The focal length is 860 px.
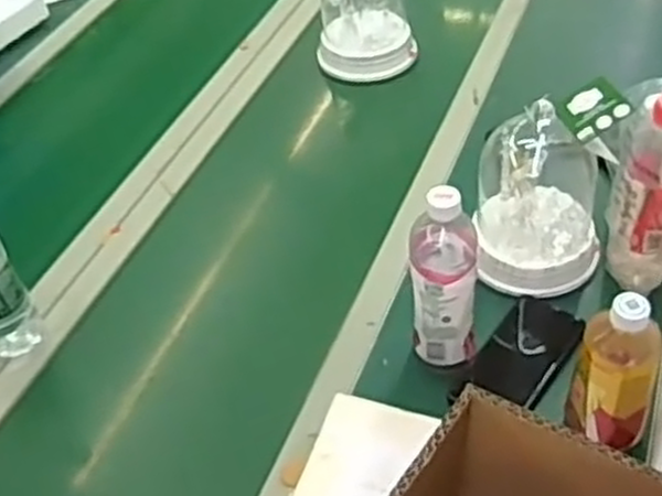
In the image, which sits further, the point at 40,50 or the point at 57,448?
the point at 40,50

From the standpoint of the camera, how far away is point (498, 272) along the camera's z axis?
952mm

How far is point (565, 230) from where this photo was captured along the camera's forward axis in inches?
38.53

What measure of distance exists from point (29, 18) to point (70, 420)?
34.00 inches

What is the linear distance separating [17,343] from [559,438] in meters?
0.738

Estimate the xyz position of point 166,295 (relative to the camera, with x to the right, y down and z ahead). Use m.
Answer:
(-0.213, 0.062, 1.126)

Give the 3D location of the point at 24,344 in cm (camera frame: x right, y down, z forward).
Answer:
(-34.3, 10.8, 98.4)

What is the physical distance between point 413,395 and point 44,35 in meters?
0.999

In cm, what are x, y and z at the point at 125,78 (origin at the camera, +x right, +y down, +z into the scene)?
(-33.6, -27.7, 142.8)

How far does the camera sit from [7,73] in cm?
143.9

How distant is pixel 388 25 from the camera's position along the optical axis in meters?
1.319

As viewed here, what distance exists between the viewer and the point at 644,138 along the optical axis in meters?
0.871

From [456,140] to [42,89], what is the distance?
0.673m

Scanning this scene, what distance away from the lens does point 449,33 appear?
1.363 m

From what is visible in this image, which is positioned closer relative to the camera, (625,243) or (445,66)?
(625,243)

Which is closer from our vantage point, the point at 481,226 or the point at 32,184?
the point at 481,226

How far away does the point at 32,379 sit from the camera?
93.6 centimetres

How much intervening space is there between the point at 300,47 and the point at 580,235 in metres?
0.589

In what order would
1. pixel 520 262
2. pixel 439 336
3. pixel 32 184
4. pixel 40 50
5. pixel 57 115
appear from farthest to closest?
pixel 40 50
pixel 57 115
pixel 32 184
pixel 520 262
pixel 439 336

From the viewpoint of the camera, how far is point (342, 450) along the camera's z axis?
32.41 inches

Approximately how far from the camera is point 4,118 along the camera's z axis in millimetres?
1323

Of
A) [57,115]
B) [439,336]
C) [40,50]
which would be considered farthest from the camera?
[40,50]

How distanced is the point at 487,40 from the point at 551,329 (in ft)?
1.617
